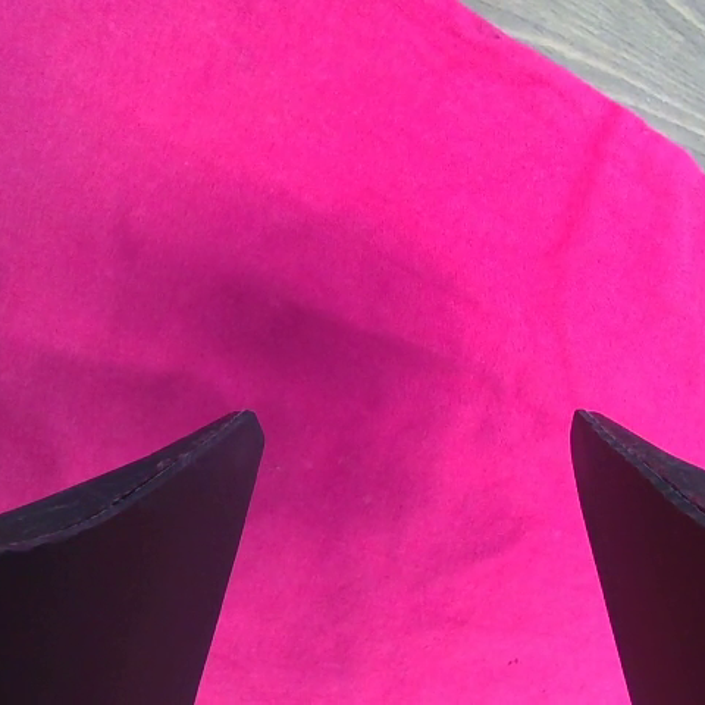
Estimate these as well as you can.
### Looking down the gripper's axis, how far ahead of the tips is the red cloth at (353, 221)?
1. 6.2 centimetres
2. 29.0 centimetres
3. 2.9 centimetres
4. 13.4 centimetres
1

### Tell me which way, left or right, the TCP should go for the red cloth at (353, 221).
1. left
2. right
1

